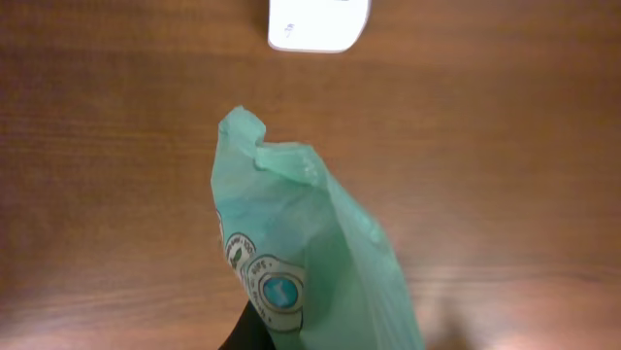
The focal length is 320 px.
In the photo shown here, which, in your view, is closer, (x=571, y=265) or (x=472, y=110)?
(x=472, y=110)

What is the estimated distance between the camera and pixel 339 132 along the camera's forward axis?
0.352 m

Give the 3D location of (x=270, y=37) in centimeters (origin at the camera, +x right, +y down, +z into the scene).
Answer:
(-4.2, -14.0, 31.7)

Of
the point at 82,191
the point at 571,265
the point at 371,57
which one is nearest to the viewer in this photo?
the point at 82,191

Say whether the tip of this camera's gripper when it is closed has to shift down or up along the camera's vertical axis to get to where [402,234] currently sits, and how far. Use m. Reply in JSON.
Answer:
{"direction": "down", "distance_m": 0.034}

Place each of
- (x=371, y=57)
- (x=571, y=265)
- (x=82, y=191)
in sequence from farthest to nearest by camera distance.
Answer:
1. (x=571, y=265)
2. (x=371, y=57)
3. (x=82, y=191)

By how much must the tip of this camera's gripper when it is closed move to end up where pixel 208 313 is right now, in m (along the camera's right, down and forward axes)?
(-0.109, 0.112, 0.238)

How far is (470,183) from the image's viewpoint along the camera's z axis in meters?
0.380

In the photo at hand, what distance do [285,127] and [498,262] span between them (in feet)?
1.012

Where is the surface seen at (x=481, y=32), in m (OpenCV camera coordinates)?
(0.206, -0.174, 0.378)

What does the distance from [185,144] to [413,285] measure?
30.2 centimetres

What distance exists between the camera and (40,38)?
301 mm

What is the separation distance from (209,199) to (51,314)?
18.8 cm

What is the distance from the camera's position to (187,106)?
0.325 m

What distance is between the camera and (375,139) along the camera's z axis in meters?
0.359

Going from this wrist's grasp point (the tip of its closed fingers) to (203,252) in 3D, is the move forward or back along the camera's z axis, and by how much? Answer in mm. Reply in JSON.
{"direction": "forward", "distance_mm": 236}

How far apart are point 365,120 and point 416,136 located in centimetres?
6.5

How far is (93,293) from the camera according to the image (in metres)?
0.314

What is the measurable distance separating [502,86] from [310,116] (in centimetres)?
24.3

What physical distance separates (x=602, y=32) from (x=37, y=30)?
0.652 meters

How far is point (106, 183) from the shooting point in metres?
0.314

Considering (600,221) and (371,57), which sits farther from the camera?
(600,221)

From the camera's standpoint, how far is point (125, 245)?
12.53 inches

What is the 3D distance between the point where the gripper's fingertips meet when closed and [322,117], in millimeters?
272

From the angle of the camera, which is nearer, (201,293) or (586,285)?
(201,293)

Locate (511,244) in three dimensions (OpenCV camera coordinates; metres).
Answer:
(0.250, 0.085, 0.391)

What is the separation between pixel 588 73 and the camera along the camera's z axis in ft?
1.326
